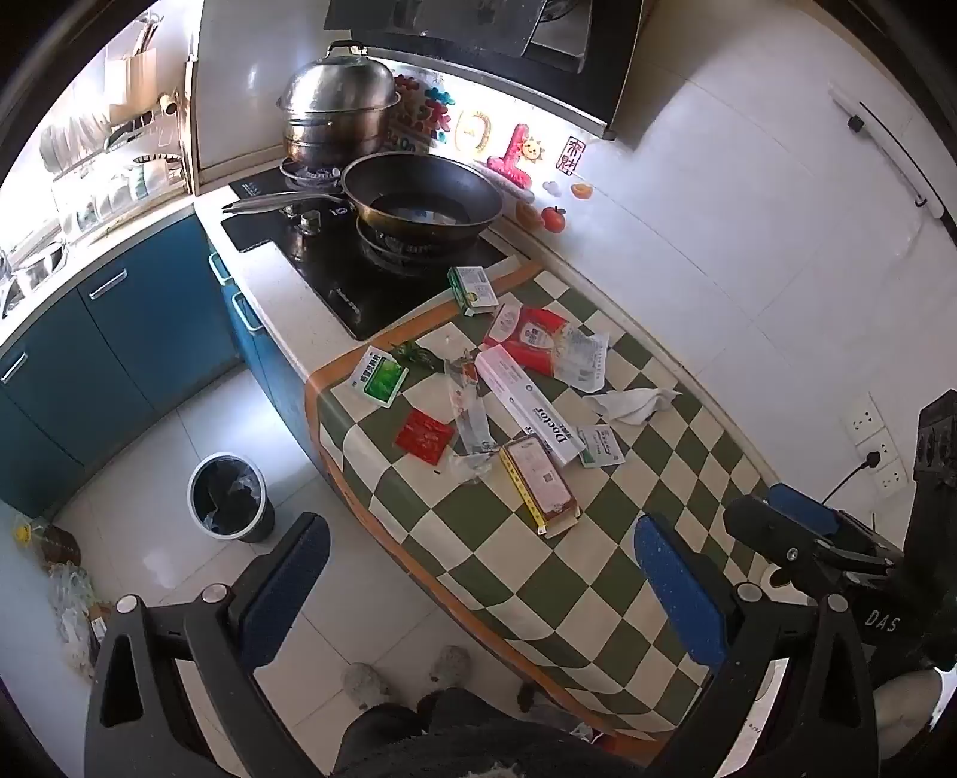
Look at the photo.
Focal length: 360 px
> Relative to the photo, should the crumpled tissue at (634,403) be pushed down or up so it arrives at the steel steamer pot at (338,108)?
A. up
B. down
A
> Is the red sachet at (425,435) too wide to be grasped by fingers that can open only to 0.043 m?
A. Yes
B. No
A
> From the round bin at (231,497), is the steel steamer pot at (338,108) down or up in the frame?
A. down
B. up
B
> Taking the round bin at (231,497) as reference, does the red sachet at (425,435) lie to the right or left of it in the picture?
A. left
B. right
B
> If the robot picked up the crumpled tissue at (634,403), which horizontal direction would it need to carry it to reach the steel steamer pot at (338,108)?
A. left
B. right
A
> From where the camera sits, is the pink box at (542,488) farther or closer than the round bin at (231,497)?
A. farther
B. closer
B
